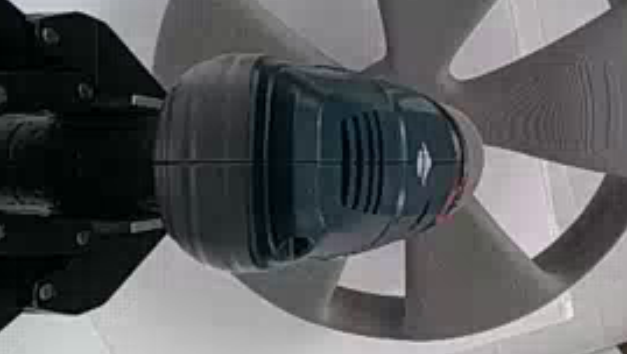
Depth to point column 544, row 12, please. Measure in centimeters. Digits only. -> 86.9
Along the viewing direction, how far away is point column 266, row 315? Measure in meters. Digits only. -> 0.440
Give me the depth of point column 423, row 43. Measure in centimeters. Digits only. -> 25.8
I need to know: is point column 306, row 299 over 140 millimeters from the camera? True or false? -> True.
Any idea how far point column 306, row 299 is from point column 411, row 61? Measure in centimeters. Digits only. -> 16.0
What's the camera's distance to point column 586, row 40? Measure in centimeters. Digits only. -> 23.4
